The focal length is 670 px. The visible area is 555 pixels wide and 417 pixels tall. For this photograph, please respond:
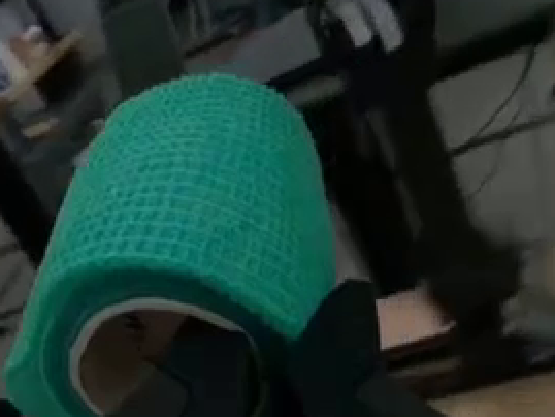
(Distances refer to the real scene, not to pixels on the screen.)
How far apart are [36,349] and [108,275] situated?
0.062 ft

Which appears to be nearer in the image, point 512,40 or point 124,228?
point 124,228

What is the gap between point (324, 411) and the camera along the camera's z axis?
6.6 cm

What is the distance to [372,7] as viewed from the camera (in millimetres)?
492

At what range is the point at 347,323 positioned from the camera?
0.087m

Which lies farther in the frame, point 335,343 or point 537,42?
point 537,42

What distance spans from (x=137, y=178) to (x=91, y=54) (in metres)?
3.644

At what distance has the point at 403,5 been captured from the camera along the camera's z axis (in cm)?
49.6

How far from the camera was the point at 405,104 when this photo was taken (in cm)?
54.2

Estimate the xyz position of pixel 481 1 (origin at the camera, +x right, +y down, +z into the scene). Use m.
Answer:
(0.301, -0.312, 1.048)

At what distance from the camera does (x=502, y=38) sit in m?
0.964

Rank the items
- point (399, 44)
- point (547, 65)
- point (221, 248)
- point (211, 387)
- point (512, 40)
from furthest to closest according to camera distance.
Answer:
1. point (547, 65)
2. point (512, 40)
3. point (399, 44)
4. point (221, 248)
5. point (211, 387)

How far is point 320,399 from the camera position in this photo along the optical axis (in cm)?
6.9

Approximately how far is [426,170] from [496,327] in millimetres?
223

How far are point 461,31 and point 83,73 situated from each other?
2.884 meters

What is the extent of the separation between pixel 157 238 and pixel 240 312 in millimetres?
16

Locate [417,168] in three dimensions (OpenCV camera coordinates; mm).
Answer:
(114, -34, 580)

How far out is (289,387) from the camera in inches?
2.87

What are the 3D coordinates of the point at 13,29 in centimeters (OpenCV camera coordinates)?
(-121.3, -82.1, 290.4)

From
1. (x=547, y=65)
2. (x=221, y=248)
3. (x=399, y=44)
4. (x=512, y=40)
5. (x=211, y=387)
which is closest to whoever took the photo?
(x=211, y=387)

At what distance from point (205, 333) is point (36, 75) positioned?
293.1 centimetres

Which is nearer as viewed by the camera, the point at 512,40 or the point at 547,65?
the point at 512,40

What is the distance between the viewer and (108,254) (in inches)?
3.59
